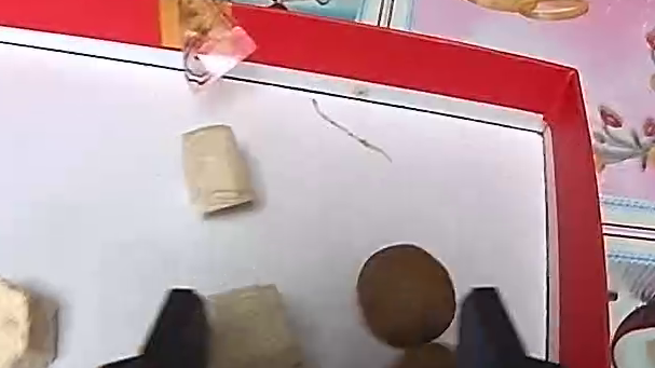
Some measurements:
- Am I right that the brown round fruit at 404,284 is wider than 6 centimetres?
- No
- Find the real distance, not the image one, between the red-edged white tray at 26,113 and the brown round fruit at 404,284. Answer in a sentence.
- I'd say 13.6 centimetres.
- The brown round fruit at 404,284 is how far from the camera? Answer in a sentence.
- It's roughly 15.6 centimetres from the lens.
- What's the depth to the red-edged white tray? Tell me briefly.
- 20.5 centimetres.
